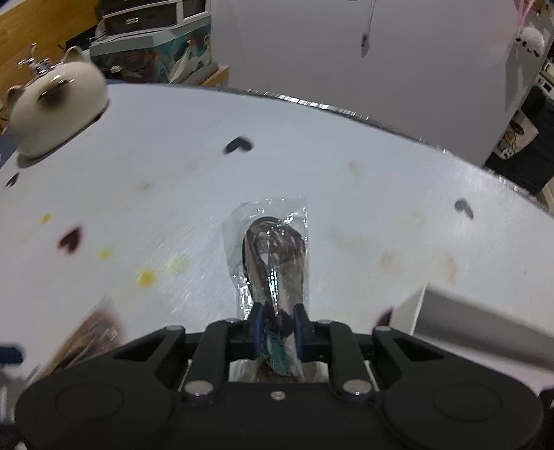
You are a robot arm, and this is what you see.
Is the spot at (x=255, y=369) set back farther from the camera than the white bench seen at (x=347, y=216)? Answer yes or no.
No.
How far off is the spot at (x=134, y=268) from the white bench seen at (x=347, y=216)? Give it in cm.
~18.5 cm.
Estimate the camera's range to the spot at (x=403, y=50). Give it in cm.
~66.2 cm.
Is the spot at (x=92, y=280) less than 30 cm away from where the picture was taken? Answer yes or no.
Yes.
